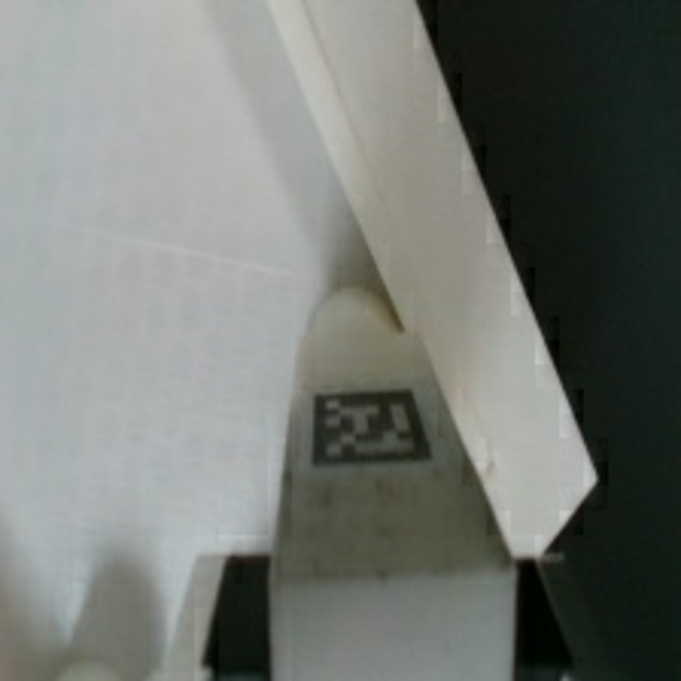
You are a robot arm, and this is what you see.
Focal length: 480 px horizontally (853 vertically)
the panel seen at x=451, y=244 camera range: 117 millimetres
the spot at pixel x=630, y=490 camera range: 159 millimetres
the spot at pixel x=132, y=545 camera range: 154 millimetres
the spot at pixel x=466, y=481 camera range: 72 millimetres
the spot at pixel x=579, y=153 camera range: 142 millimetres
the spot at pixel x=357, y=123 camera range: 111 millimetres
